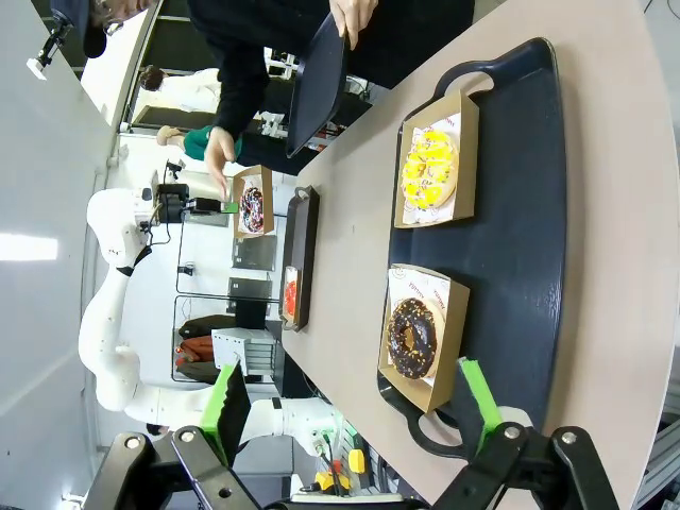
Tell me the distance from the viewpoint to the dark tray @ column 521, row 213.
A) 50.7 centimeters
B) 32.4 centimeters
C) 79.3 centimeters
B
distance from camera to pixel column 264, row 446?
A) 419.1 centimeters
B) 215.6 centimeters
A
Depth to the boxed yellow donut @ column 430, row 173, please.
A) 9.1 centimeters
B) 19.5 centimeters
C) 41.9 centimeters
C
